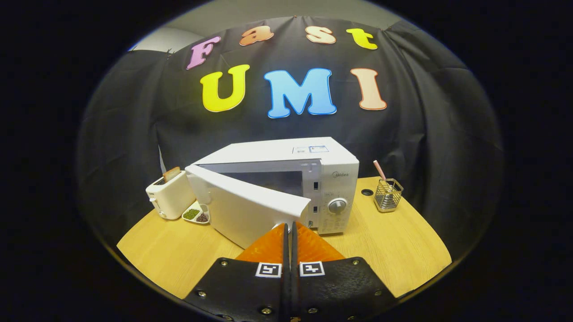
Question: How much further away from here is the small divided dish at (196, 213) than the microwave door at (250, 210)?
Answer: 27.3 centimeters farther.

Question: How much further away from here is the surface at (328, 88) than the round knob at (337, 205)?
Answer: 30.7 centimeters farther.

Question: How much further away from here is the white toaster at (170, 194) than the round wooden table at (394, 251)?
Answer: 16.0 centimeters farther.

Question: Between the microwave door at (250, 210) and the round wooden table at (394, 251), how far is it?
Answer: Looks like 37.3 centimeters.

Question: depth of the striped straw at (379, 170)
Answer: 46.7 centimeters.

Question: Could you work out the distance between the surface at (382, 187) and the striped straw at (379, 170)?
Answer: 7.4 centimeters or so.

